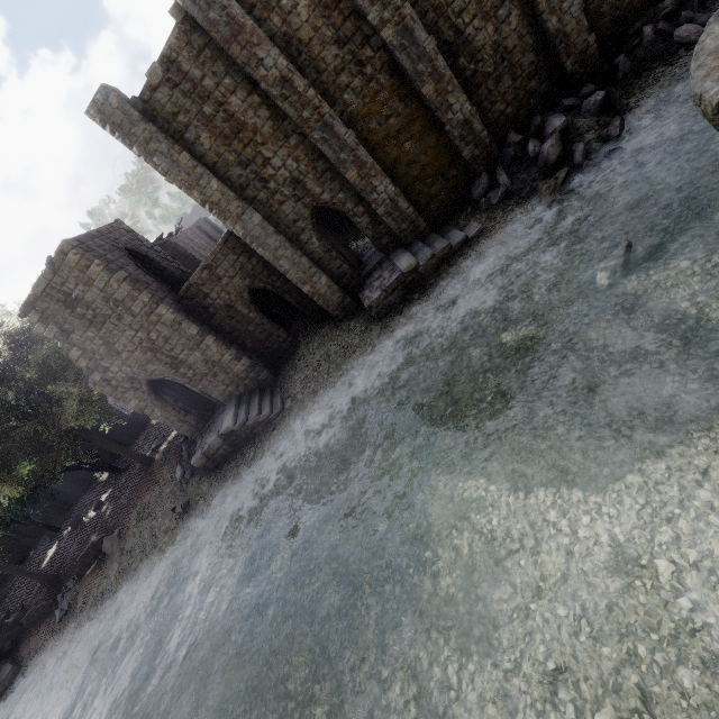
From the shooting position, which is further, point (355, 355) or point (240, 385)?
point (240, 385)

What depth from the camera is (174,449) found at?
74.9ft

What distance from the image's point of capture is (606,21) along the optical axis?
14.4 m

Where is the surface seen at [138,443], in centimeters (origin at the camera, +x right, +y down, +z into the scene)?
(-1952, 740, 3178)

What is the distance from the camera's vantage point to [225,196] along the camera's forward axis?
14898 millimetres

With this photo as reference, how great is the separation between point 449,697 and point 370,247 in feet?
60.6

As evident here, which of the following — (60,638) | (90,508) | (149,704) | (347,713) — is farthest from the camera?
(90,508)

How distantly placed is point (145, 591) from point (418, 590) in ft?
51.0

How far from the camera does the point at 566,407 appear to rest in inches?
362

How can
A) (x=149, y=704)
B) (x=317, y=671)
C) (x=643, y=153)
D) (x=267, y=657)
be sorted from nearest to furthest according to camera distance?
1. (x=317, y=671)
2. (x=267, y=657)
3. (x=643, y=153)
4. (x=149, y=704)

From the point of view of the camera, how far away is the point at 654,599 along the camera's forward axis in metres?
6.11

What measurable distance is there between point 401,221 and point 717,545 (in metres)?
14.8

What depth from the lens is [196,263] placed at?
29109 millimetres

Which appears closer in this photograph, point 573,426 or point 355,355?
point 573,426

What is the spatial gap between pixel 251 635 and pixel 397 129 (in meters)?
19.7

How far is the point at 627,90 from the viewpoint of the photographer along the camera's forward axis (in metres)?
13.9

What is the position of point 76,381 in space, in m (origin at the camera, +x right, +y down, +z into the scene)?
(-15.36, 1.19, 19.55)

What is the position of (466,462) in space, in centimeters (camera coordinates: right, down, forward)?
(304, 292, 1020)

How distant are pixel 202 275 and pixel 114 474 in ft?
77.6

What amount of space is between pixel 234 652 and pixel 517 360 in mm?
13301

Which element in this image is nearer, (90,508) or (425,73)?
(425,73)

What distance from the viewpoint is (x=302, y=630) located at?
10633mm

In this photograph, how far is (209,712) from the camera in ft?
36.8
